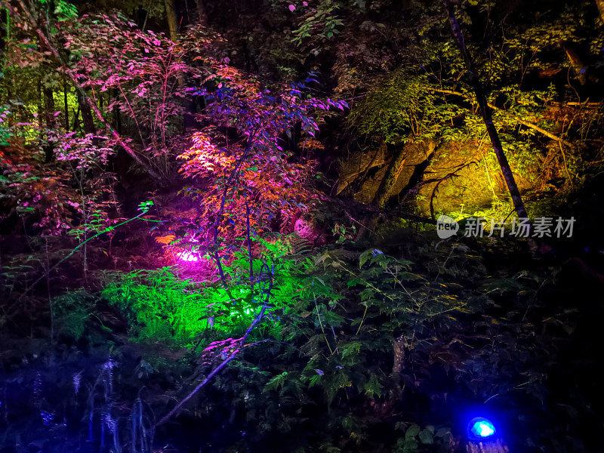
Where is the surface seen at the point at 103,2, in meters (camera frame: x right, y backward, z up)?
(-4.73, -8.49, 5.34)

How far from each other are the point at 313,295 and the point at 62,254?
386 cm

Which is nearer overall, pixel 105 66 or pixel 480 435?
pixel 480 435

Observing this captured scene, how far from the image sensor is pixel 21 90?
12438 mm

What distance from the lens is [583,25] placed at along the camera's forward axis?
556cm

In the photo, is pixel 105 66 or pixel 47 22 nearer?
pixel 47 22

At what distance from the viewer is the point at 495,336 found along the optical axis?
134 inches

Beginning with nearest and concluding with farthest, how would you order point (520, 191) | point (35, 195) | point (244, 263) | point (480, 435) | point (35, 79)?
point (480, 435) → point (244, 263) → point (35, 195) → point (520, 191) → point (35, 79)

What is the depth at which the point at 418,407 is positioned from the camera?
135 inches

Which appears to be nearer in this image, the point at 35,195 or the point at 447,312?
the point at 447,312

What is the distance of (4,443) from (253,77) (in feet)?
20.8

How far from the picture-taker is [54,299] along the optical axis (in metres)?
4.05

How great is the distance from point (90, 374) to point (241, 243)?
2779 mm

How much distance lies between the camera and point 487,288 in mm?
3736

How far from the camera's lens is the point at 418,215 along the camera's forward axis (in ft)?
24.1

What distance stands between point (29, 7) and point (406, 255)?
7.50 metres

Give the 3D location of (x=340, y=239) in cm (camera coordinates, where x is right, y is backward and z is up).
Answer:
(58, -528, -20)

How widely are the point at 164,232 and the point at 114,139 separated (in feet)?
6.94

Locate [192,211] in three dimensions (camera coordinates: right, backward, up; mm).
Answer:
(-2169, -7082, 308)

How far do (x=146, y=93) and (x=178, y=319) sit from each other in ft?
18.4

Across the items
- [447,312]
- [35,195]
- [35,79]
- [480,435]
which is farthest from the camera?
[35,79]

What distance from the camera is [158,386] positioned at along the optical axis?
132 inches

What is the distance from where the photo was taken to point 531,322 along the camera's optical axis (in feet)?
11.7
